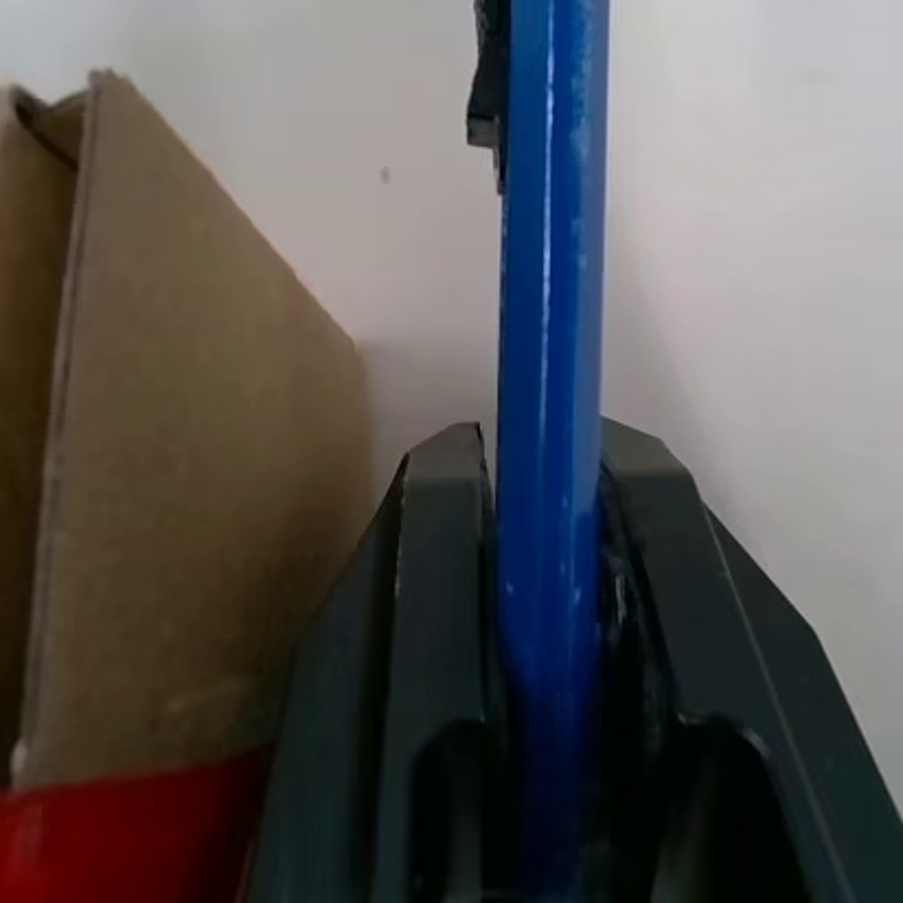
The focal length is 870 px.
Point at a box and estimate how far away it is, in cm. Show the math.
Location: (86, 432)
Edges: (83, 95), (83, 779)
Size in the image = 779 - 95 = 684 px
Physical size ~ 4.9 cm
Distance from the camera = focal length * physical size / size in the image = 870 * 4.9 / 684 = 6.2 cm
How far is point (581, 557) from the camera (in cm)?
6.2
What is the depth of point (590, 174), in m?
0.06
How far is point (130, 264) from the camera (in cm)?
6.7
